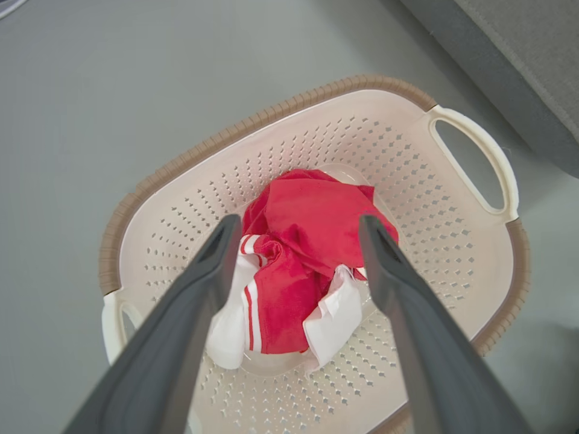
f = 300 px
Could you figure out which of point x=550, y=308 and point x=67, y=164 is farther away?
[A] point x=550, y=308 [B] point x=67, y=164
A

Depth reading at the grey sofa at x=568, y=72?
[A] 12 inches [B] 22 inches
A

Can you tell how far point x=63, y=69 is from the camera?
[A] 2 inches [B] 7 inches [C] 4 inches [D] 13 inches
D

